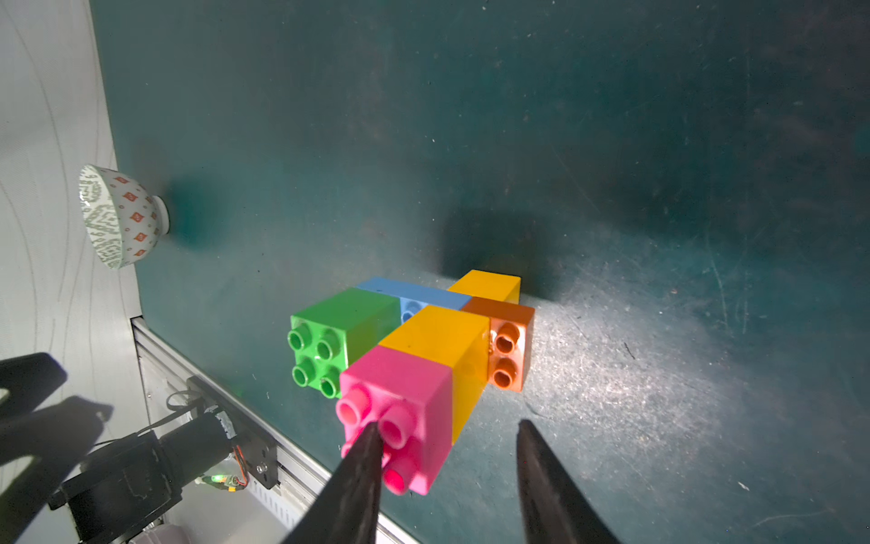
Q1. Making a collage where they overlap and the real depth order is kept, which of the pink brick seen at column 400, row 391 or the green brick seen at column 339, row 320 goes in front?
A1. the pink brick

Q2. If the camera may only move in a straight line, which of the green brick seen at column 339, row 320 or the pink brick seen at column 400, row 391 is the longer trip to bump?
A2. the green brick

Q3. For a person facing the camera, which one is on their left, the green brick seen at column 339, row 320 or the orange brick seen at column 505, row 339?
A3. the orange brick

